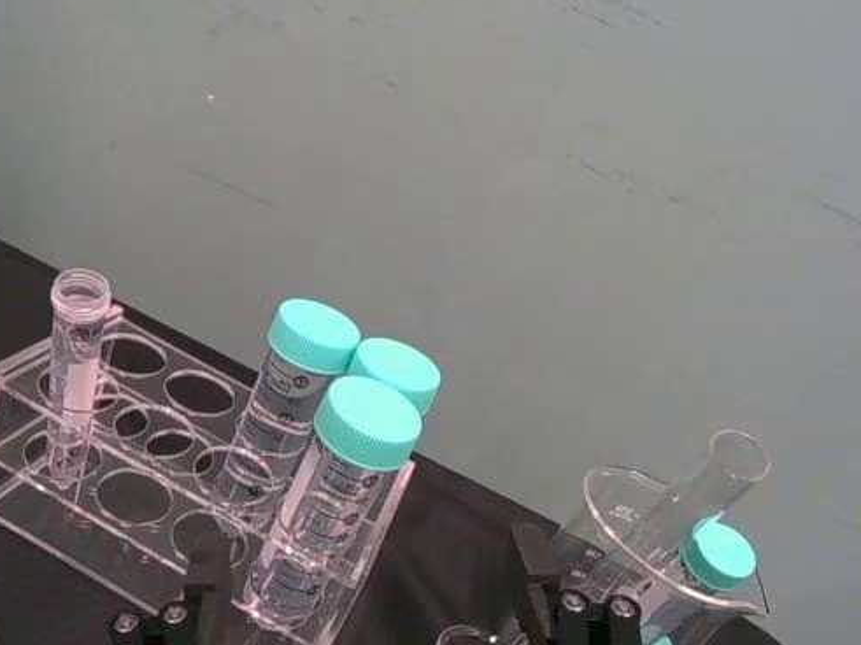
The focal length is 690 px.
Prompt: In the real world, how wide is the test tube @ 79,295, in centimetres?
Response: 1.6 centimetres

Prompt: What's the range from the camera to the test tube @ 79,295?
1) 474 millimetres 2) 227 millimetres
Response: 2)

